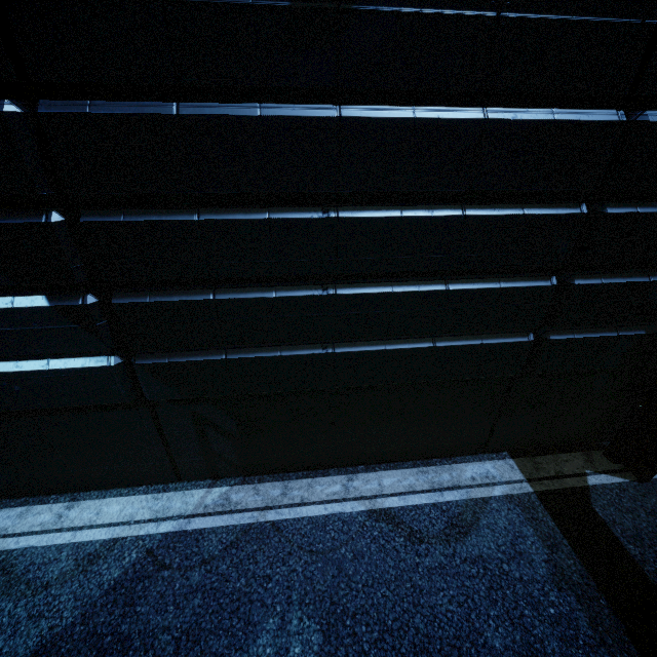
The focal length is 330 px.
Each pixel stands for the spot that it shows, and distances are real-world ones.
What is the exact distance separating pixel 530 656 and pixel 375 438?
3.37m

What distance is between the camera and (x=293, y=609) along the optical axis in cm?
462

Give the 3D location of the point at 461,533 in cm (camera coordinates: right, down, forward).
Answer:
(223, 343, 550)

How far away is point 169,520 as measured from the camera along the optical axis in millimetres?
5613

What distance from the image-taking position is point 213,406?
206 inches

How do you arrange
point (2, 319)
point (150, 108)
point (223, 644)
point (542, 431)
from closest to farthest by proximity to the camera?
point (150, 108), point (2, 319), point (223, 644), point (542, 431)

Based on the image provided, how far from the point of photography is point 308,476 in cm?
634

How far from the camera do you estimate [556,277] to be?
4.72 meters

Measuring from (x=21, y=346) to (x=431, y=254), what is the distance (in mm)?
5198

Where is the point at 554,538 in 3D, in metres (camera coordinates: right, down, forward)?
(3.76, 3.48, 5.45)

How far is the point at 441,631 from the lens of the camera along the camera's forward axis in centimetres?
444

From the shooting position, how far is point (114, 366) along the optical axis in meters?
4.39

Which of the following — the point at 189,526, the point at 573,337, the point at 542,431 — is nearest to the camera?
the point at 573,337

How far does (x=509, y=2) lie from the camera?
9.89ft

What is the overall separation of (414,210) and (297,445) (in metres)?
4.40

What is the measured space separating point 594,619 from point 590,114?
6.46 m

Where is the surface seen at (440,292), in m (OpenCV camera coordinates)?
(1.49, -0.48, 4.34)

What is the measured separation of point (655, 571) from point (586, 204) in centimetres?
568

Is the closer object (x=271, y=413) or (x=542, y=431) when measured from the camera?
(x=271, y=413)

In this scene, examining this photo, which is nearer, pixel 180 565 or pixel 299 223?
pixel 299 223

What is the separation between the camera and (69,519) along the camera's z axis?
5.61 metres

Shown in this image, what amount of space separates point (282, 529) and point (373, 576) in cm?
159
